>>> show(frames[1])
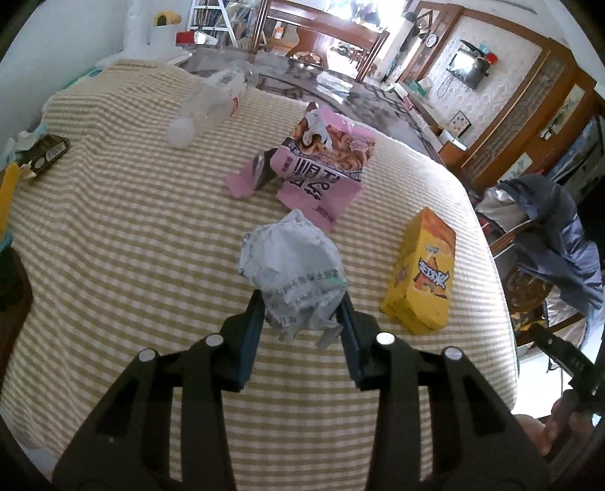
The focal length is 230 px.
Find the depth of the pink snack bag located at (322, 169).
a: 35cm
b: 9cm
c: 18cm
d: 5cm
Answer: c: 18cm
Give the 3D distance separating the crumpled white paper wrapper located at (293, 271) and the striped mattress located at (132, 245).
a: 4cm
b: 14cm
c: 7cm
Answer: b: 14cm
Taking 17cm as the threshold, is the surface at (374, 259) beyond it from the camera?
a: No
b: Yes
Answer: b: Yes
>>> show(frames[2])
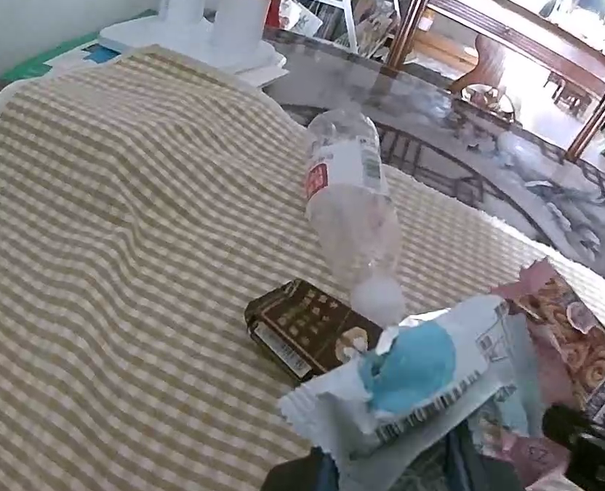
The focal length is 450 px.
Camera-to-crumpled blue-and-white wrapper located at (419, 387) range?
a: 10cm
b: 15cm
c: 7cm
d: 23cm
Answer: a: 10cm
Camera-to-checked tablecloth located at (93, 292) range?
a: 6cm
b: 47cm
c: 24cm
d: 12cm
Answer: c: 24cm
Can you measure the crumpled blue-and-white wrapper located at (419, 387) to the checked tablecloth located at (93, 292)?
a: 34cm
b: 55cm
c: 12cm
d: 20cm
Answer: d: 20cm
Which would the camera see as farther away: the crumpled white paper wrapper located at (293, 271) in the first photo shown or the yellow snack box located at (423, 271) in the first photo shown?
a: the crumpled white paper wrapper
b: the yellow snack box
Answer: b: the yellow snack box
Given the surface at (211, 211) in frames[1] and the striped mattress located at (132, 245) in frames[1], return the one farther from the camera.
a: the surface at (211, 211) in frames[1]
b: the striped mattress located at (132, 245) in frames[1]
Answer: a: the surface at (211, 211) in frames[1]
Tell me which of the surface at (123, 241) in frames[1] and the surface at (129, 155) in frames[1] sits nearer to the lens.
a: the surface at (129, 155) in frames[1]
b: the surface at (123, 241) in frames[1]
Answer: b: the surface at (123, 241) in frames[1]
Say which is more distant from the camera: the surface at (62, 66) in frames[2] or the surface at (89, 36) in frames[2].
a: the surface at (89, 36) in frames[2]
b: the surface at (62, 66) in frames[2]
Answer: a: the surface at (89, 36) in frames[2]
